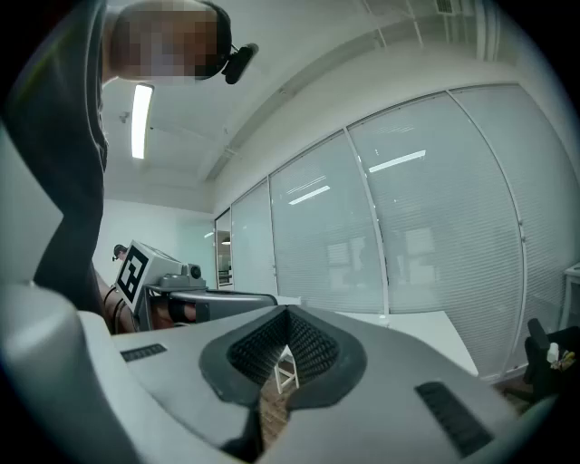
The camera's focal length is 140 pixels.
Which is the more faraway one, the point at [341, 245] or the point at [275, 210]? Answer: the point at [275, 210]
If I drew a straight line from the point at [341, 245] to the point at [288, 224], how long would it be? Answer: about 0.58 m
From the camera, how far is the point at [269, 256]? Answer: about 1.52 m
